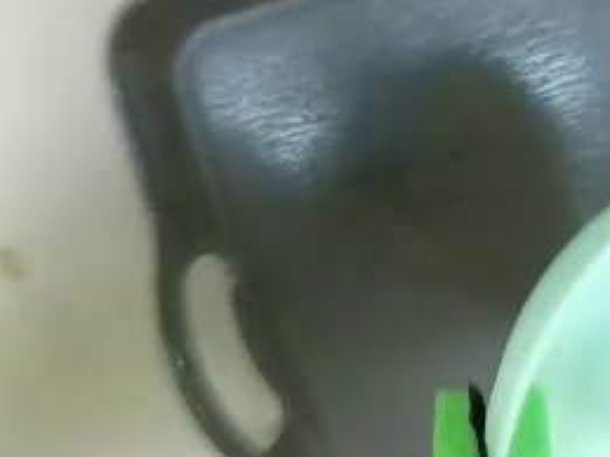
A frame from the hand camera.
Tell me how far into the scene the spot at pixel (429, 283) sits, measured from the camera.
About 13.8 inches from the camera.

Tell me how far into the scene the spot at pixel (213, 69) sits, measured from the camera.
About 12.5 inches from the camera.

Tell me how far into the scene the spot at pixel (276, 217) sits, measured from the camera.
About 13.2 inches from the camera.

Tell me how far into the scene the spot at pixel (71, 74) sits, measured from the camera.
About 12.3 inches from the camera.

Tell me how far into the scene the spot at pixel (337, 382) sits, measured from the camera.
About 14.1 inches from the camera.

